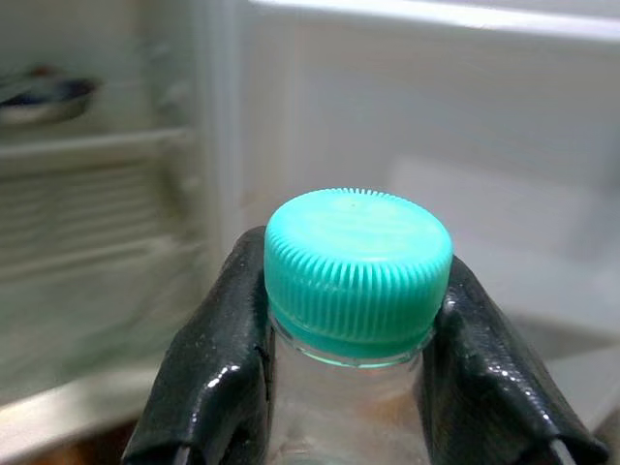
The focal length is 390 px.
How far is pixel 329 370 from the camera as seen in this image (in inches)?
2.60

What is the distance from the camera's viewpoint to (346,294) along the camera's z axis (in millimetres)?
58

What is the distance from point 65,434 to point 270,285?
586mm

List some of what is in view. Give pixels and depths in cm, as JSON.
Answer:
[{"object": "bottle", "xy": [354, 330], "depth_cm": 6.0}, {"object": "teal cap", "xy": [358, 266], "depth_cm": 5.8}]

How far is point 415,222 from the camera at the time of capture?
0.221 feet

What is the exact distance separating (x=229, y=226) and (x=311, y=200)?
0.382 m

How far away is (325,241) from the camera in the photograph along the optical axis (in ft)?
0.203

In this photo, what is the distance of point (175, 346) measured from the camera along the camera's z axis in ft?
0.197

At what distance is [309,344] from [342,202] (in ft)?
0.084

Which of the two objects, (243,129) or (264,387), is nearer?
(264,387)

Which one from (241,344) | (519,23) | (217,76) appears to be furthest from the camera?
(217,76)

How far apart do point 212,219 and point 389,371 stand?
385mm

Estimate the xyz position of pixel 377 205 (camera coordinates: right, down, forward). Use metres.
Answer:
(0.012, -0.004, 0.071)

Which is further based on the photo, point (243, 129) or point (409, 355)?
point (243, 129)

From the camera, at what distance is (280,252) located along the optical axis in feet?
0.206

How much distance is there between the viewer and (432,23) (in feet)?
0.787

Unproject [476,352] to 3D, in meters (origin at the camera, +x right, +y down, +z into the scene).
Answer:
(0.025, 0.019, 0.058)

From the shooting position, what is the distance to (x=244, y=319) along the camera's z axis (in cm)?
6.1
